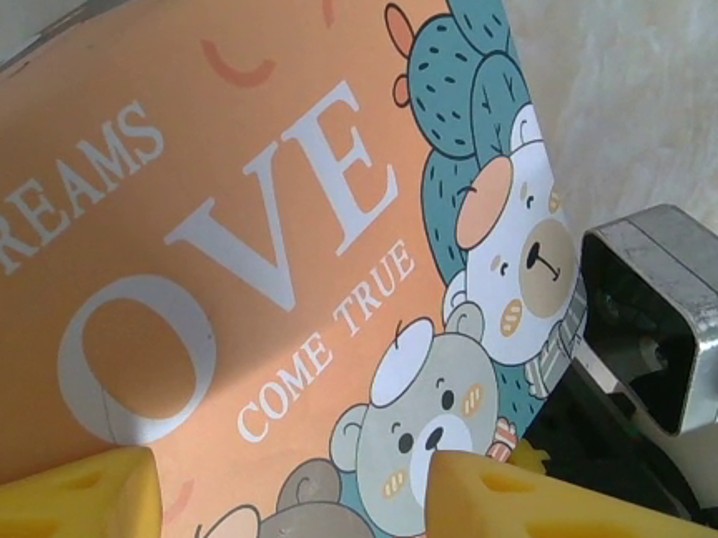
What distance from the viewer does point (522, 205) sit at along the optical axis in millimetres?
148

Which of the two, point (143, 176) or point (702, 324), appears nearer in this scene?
point (143, 176)

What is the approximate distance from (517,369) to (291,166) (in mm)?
84

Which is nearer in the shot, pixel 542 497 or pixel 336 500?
pixel 542 497

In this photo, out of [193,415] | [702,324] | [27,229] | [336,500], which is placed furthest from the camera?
[702,324]

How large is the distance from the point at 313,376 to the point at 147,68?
57mm

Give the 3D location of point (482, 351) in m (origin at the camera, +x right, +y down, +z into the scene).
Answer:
(0.026, 0.018, 0.147)

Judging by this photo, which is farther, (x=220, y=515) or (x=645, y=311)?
(x=645, y=311)

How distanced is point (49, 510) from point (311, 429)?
0.167ft

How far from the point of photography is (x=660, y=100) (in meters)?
0.36

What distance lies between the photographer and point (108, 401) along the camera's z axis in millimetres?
84

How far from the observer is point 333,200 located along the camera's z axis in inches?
4.20

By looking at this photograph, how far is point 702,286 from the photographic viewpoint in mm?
150

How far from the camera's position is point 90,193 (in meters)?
0.08

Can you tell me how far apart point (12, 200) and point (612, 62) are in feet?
1.00

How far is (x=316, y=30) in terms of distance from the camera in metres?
0.10

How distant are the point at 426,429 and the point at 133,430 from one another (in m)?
0.07

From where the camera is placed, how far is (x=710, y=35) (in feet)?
1.28

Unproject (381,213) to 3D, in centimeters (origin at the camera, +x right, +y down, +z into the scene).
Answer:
(0.4, -1.0, 11.6)

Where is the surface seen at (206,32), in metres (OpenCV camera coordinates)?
(-0.021, -0.032, 0.085)

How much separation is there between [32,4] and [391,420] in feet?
0.38

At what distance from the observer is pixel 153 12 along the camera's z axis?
81 mm

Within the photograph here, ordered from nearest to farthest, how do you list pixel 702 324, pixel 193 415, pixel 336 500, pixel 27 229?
pixel 27 229, pixel 193 415, pixel 336 500, pixel 702 324
